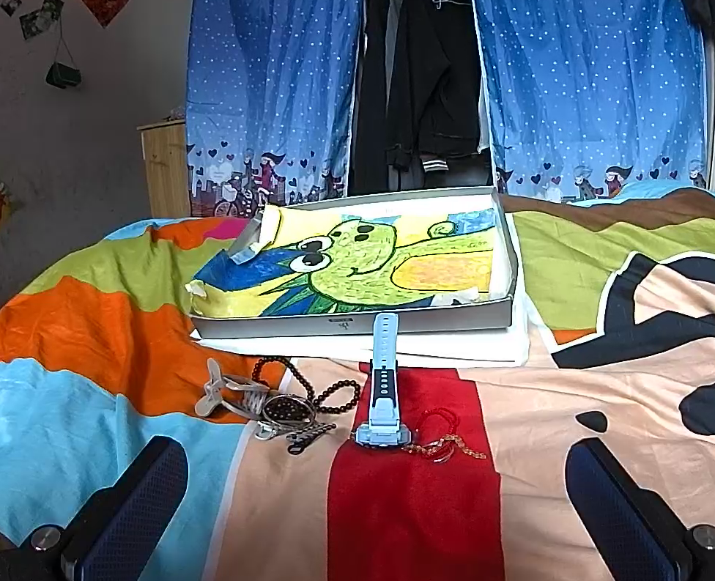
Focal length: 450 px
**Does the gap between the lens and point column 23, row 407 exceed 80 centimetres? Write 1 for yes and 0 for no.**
0

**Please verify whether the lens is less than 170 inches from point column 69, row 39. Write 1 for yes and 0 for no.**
1

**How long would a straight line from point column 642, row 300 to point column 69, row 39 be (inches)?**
107.6 inches

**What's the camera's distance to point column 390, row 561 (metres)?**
0.231 metres

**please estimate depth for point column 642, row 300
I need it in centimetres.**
43.7 centimetres

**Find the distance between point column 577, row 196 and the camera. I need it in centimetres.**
115.5 centimetres

